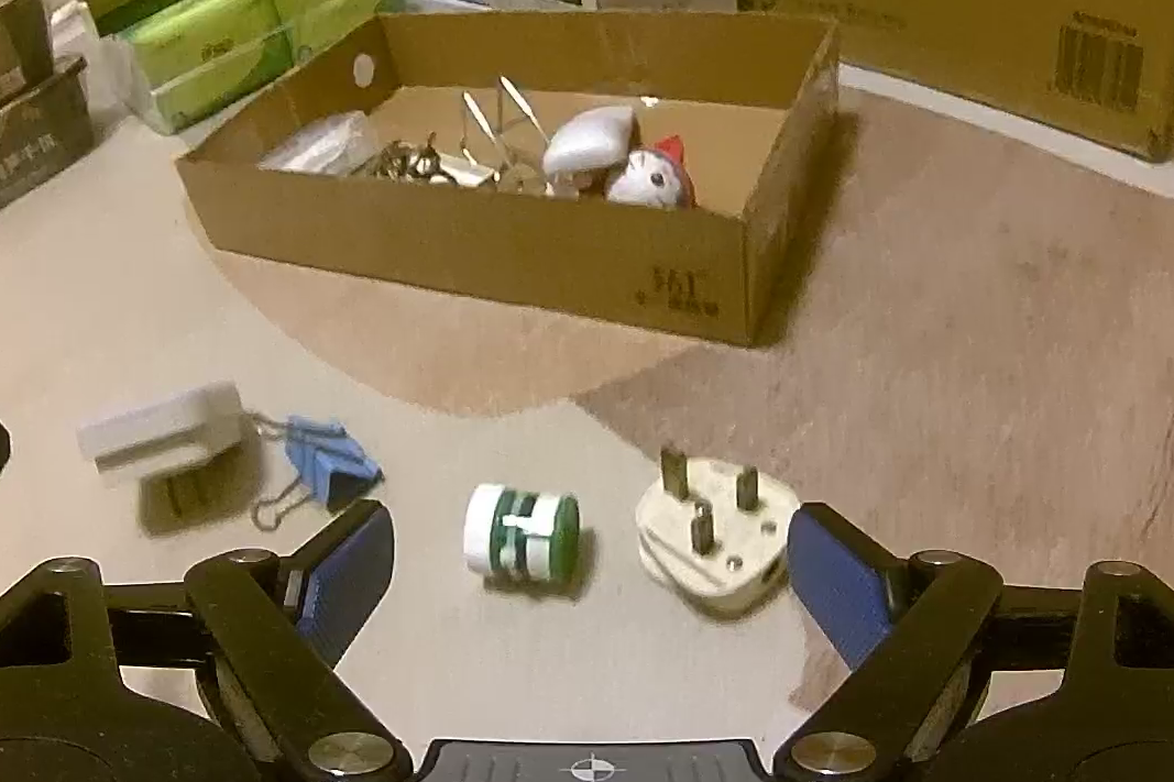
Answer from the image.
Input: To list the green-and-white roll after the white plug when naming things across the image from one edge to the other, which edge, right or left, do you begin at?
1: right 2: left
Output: 1
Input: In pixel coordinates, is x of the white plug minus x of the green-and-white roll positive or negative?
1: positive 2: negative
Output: 1
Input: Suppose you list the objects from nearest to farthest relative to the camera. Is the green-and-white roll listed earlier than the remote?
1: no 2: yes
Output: 2
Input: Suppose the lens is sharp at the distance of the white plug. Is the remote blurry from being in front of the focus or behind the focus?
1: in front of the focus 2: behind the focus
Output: 2
